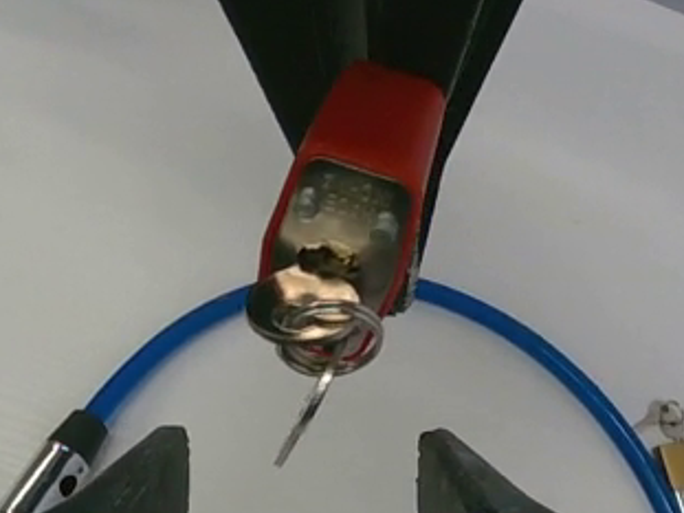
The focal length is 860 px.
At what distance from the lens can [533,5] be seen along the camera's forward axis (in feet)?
2.234

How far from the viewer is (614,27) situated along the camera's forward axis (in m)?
0.696

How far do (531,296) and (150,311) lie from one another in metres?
0.229

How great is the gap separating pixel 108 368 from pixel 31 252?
0.078m

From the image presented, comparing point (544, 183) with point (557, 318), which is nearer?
point (557, 318)

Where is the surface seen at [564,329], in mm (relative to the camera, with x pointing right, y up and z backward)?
(133, -44, -521)

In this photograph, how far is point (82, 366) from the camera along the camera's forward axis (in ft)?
1.381

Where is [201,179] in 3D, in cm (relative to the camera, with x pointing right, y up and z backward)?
(-8.2, 4.4, -50.4)

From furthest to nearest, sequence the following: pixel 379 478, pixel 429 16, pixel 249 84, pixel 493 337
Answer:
pixel 249 84, pixel 493 337, pixel 379 478, pixel 429 16

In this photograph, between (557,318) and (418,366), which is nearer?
(418,366)

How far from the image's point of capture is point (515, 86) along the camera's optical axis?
0.625 metres

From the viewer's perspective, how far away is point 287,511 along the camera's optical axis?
0.410 m

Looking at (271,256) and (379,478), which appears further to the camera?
(379,478)

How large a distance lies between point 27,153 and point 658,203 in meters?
0.411

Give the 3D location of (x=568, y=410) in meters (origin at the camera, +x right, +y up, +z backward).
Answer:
(0.129, -0.088, -0.490)

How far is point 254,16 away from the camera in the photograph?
13.3cm

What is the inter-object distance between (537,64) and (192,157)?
27.7 cm

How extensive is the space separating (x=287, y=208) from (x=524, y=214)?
0.462 m

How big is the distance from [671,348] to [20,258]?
38.7 centimetres

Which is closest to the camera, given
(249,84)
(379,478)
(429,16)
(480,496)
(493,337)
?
(480,496)

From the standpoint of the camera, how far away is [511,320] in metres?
0.504

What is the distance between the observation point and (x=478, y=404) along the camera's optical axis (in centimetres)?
47.5

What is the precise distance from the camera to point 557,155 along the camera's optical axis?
59.9cm
